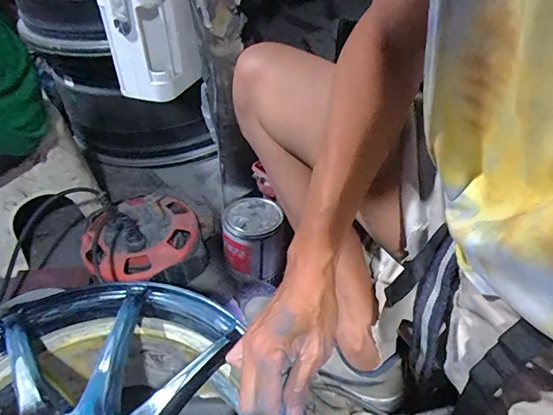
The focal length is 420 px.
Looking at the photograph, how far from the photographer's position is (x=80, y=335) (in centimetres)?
50.0

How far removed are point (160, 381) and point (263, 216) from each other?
0.963 ft

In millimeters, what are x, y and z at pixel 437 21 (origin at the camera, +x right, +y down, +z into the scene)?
(106, -123, 275)

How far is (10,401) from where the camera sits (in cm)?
49.2

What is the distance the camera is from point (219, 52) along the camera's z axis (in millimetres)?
641

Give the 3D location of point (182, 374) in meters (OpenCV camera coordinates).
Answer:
(-0.092, 0.164, 0.410)

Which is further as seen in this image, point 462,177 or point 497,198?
point 462,177

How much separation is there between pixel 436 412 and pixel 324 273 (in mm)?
355

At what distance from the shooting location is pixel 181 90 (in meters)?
0.669

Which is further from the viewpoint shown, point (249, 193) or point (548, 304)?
point (249, 193)

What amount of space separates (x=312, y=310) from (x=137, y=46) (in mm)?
457

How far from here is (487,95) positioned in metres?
0.298

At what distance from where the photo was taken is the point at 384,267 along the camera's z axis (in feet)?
1.876

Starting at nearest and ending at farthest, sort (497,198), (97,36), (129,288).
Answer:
(497,198)
(129,288)
(97,36)

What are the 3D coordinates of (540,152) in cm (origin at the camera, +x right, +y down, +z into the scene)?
(16.7, -3.5, 26.4)

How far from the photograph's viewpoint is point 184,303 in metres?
0.484

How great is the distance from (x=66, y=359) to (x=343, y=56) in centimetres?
48.4

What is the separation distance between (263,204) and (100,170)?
45.4 centimetres

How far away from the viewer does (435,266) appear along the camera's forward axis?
39.1cm

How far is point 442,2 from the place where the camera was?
0.266 meters

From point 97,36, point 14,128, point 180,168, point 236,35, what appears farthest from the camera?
point 180,168

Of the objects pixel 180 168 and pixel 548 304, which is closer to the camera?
pixel 548 304

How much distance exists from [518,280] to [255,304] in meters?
0.441
